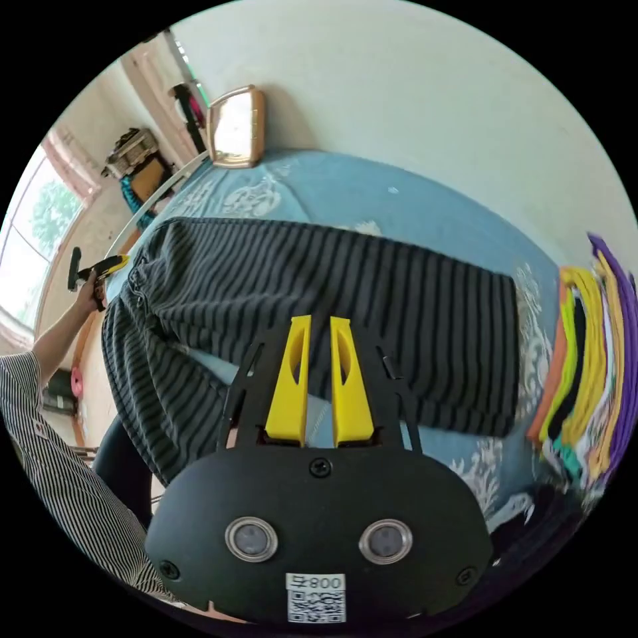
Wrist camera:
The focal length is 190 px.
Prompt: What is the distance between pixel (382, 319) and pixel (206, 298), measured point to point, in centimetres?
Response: The Euclidean distance from pixel (382, 319) to pixel (206, 298) measures 27.6 cm.

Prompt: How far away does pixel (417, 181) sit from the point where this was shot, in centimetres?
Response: The z-distance from the camera to pixel (417, 181) is 29.7 cm.

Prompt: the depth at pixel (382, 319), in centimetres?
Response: Pixel (382, 319) is at a depth of 21.9 cm.

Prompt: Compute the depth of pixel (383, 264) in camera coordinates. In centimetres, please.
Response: Pixel (383, 264) appears at a camera distance of 24.1 cm.

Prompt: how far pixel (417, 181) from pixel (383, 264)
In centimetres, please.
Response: Pixel (383, 264) lies at a distance from pixel (417, 181) of about 25.9 cm.

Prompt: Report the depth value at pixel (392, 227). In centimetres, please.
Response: Seen from the camera, pixel (392, 227) lies at a depth of 27.0 cm.

